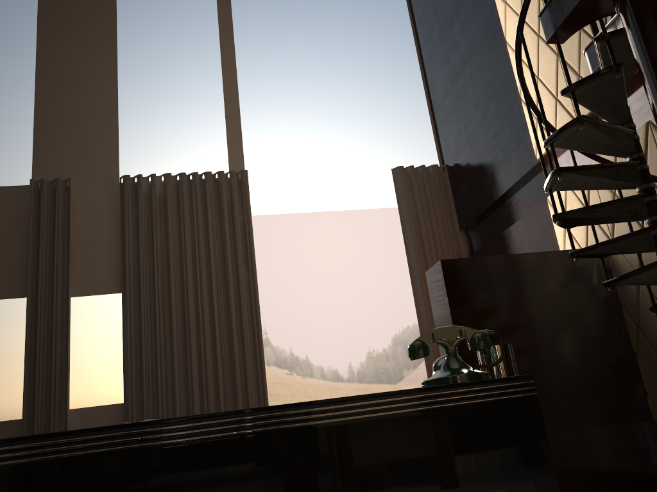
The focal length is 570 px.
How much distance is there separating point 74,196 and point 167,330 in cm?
174

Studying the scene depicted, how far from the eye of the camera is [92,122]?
20.3ft

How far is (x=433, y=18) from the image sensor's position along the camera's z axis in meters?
6.69

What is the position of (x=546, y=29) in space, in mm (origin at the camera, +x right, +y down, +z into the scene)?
(1034, -1031, 2701)

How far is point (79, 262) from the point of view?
5682mm

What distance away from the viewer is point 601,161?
331cm

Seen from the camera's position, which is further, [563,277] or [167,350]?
[167,350]

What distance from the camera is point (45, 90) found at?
20.4 ft

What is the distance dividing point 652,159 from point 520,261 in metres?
1.01

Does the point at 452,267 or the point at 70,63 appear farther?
the point at 70,63

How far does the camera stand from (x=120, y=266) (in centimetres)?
573

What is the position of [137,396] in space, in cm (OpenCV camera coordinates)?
(-179, 141, 532)

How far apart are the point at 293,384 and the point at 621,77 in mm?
4635

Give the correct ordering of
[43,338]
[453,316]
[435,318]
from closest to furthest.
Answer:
[453,316], [435,318], [43,338]

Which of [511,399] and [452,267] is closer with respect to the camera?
[511,399]

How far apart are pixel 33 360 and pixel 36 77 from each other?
3109 millimetres

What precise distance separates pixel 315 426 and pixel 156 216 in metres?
5.12

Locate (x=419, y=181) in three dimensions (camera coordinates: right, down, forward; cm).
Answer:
(105, -74, 653)

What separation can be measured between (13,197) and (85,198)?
2.26 ft

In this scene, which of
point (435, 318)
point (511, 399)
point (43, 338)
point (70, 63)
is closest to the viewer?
point (511, 399)

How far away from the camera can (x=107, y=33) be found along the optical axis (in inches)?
258

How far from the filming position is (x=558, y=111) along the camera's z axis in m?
4.38

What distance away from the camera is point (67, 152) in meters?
6.03
